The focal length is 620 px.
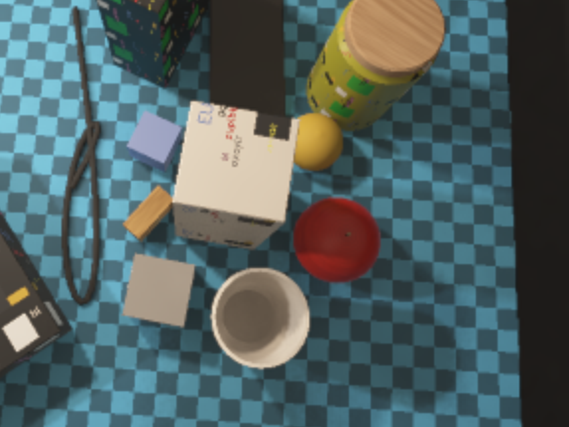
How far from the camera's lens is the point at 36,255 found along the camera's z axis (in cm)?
56.2

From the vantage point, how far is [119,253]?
57.5cm

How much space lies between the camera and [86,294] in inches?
21.99

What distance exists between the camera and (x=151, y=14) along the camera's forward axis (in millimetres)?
454

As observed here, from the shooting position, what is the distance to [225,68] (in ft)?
2.004

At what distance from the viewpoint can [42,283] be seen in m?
0.548

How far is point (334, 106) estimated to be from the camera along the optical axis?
1.887 ft
